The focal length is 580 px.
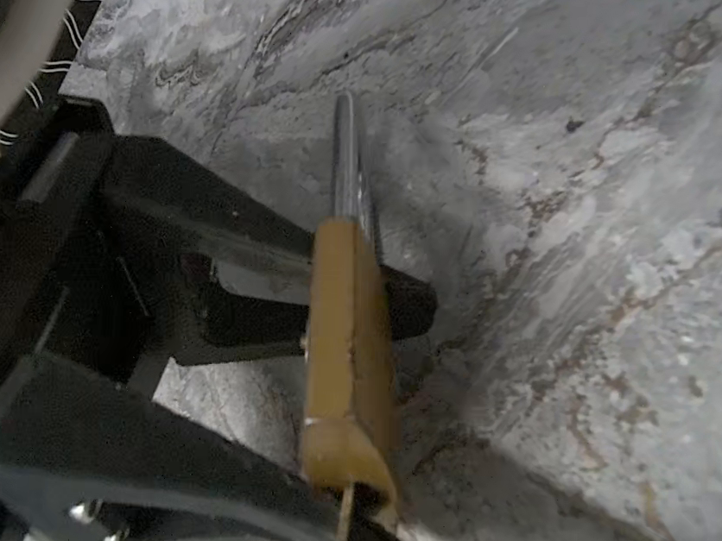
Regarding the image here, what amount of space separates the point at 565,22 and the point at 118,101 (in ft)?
1.137

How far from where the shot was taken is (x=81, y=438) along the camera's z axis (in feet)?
0.313

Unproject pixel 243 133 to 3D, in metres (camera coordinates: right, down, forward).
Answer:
(-0.058, -0.060, 0.276)

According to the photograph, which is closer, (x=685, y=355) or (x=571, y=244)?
(x=685, y=355)

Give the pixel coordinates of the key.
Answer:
(340, 538)

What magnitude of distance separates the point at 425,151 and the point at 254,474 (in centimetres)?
11.7

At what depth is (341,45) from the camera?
247 millimetres

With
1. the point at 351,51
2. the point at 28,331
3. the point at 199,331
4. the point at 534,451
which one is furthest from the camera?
the point at 351,51

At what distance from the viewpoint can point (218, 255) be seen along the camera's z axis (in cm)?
13.0

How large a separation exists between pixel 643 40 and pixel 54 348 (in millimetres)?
154

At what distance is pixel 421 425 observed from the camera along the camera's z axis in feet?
0.490

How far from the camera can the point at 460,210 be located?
0.559ft

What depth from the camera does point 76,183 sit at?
127 millimetres

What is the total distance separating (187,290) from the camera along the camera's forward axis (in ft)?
0.459

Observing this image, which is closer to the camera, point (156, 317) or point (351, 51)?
point (156, 317)

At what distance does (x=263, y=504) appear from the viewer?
0.337ft

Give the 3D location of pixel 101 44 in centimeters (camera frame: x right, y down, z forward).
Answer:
(-23.6, -18.8, 51.8)

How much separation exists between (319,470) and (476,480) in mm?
45
